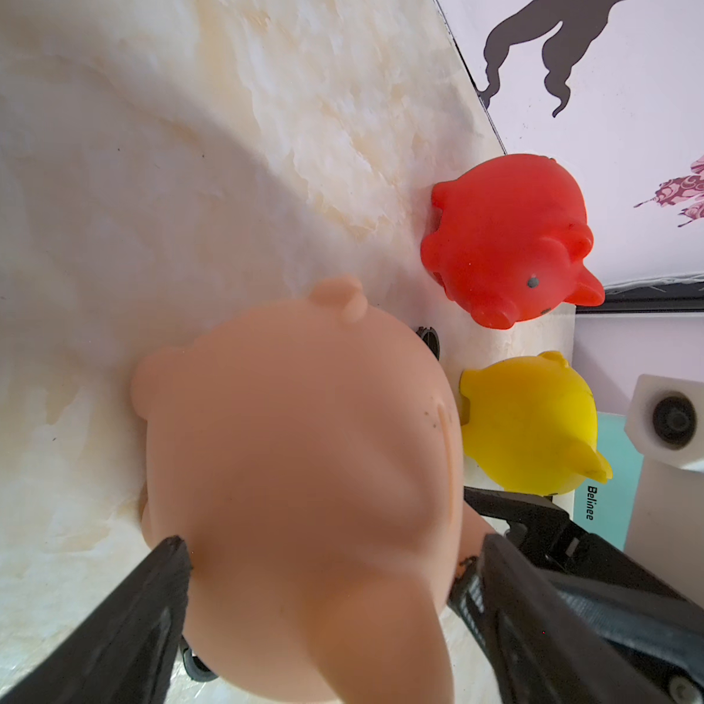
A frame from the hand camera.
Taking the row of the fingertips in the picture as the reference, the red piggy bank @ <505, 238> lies above it.
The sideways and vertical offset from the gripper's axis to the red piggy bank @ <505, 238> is 11.5 cm right and 2.6 cm up.
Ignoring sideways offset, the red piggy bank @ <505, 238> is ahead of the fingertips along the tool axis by 19.4 cm.
